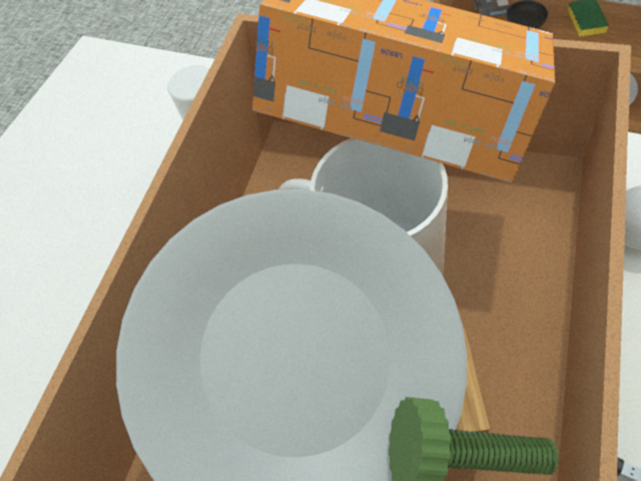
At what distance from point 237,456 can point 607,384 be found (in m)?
0.197

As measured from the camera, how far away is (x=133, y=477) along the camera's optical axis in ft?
1.409

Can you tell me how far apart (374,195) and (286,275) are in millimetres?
137

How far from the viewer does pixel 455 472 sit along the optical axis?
0.397 meters

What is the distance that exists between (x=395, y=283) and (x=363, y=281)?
20mm

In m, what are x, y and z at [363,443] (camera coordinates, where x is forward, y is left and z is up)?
(0.342, -0.024, -0.115)

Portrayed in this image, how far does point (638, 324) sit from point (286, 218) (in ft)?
0.893

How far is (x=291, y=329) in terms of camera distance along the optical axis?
357mm

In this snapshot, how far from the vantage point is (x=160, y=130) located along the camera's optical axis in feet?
1.993

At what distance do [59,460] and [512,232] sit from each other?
0.357 metres

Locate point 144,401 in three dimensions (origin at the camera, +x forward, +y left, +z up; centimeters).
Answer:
(32.1, 9.2, -8.4)

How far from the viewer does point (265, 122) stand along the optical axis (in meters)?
0.569

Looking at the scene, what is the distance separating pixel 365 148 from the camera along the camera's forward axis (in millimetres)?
426

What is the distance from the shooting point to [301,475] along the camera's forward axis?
1.085 ft

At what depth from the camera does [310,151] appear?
561 millimetres

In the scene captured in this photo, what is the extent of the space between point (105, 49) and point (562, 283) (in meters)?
0.541

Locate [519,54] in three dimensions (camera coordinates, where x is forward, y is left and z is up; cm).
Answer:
(35.9, -12.0, 11.2)

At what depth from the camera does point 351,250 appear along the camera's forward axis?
0.370 m
